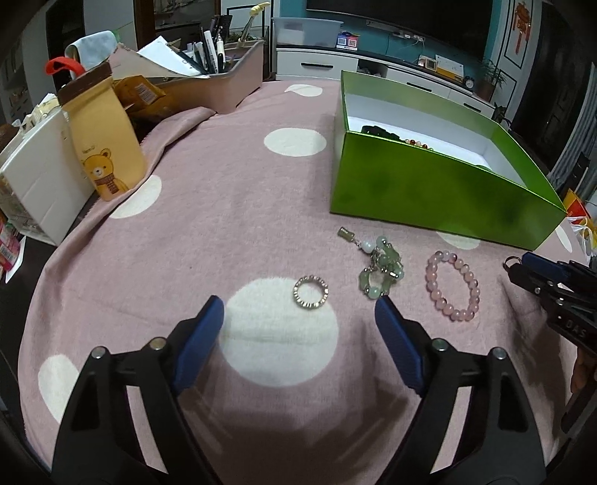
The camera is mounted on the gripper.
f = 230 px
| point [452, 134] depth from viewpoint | 27.7 centimetres. |
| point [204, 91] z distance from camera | 26.3 centimetres. |
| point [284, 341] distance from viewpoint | 12.2 centimetres. |
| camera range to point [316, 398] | 10.2 centimetres. |
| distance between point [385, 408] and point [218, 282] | 13.2 centimetres. |
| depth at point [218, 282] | 14.2 centimetres. |
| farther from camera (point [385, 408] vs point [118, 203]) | Point [118, 203]. |
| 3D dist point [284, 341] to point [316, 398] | 3.9 centimetres. |
